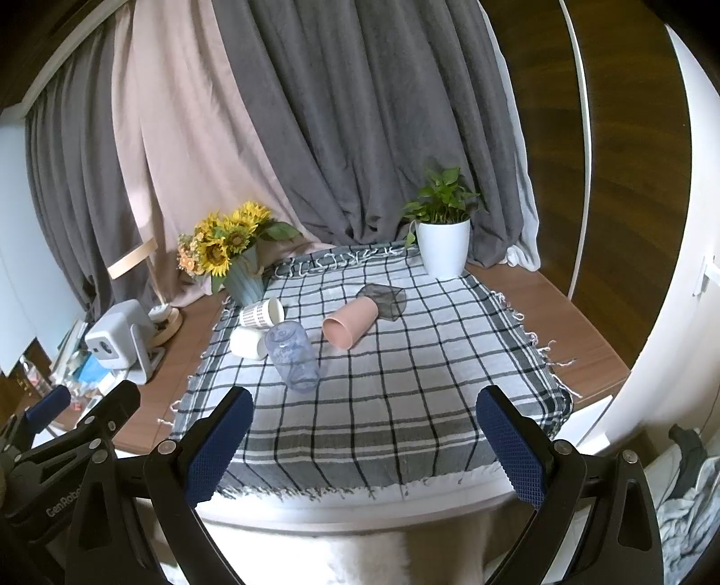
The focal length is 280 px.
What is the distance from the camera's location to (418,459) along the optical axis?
357 millimetres

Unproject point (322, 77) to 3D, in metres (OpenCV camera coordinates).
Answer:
(-0.106, -0.588, 0.517)

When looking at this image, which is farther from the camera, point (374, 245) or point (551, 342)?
point (374, 245)

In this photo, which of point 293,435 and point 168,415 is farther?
point 168,415

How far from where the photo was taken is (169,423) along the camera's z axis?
1.397ft

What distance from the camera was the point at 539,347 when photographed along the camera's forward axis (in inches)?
17.42

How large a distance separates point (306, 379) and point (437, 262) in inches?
16.56

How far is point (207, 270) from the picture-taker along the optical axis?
583 millimetres

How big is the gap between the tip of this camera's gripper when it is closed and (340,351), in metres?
0.407

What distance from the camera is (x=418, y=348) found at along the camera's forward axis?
505mm

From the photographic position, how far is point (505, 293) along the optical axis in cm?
59.8

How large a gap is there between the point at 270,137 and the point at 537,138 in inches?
27.21

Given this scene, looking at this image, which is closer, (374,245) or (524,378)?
(524,378)

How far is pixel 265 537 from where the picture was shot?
74.1 cm

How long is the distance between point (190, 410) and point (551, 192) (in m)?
0.931

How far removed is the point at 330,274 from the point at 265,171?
1.226ft

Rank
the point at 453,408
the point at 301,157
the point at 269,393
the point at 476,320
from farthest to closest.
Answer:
the point at 301,157
the point at 476,320
the point at 269,393
the point at 453,408

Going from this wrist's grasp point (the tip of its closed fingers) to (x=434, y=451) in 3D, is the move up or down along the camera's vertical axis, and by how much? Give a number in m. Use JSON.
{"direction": "down", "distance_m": 0.164}

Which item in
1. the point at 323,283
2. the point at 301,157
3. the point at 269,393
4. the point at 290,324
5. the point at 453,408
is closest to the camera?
the point at 453,408

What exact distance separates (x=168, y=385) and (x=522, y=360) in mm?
751

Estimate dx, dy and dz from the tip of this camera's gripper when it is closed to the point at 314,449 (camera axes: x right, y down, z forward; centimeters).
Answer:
(-7.3, 16.9, 23.6)

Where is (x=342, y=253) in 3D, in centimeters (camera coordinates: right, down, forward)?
(-6.5, -16.7, 82.1)

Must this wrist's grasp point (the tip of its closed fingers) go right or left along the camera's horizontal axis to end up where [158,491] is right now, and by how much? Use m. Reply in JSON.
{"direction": "left", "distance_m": 0.055}

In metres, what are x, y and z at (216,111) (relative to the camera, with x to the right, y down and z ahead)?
(-0.391, -0.524, 0.517)

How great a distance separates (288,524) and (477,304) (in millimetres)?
740

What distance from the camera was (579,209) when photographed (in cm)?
43.0

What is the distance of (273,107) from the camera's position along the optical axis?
1.774 feet
